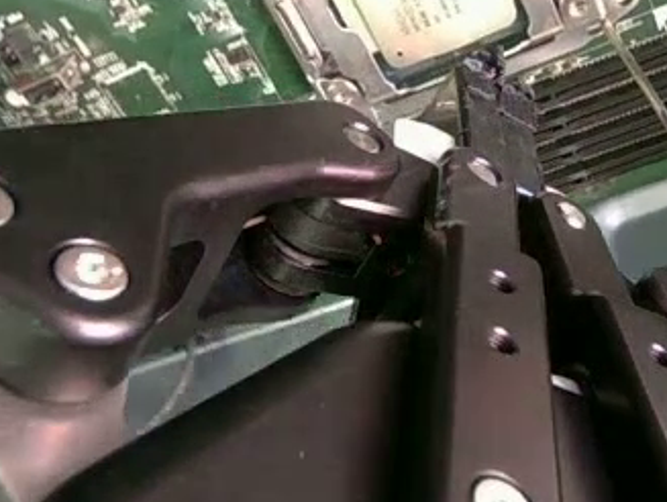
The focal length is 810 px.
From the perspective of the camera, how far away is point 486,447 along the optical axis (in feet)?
0.23

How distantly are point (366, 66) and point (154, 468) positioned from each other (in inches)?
6.66

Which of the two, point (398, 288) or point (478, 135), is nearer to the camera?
point (398, 288)

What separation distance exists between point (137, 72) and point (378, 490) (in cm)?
19.0

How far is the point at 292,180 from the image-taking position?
3.97 inches

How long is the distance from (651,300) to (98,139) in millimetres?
77

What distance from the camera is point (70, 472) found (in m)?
0.07

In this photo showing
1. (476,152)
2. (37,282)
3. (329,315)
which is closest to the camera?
(37,282)

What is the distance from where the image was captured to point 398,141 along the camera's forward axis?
0.13m

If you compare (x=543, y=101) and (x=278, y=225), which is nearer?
(x=278, y=225)

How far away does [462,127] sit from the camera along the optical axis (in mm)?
139

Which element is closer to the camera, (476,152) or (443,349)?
(443,349)

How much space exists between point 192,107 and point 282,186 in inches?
5.96

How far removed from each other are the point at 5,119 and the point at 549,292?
198mm

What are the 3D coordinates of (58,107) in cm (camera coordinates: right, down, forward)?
(-8.2, -4.4, 24.8)

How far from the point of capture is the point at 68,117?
0.820ft

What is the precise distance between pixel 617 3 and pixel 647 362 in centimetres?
14.7

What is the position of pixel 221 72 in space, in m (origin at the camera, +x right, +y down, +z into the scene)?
(-0.032, -0.052, 0.234)

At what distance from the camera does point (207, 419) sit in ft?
0.24

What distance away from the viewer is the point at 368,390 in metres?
0.08

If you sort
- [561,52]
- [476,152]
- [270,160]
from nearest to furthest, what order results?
[270,160] < [476,152] < [561,52]

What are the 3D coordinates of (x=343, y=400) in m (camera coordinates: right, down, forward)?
(0.001, 0.014, 0.079)

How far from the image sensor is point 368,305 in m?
0.11
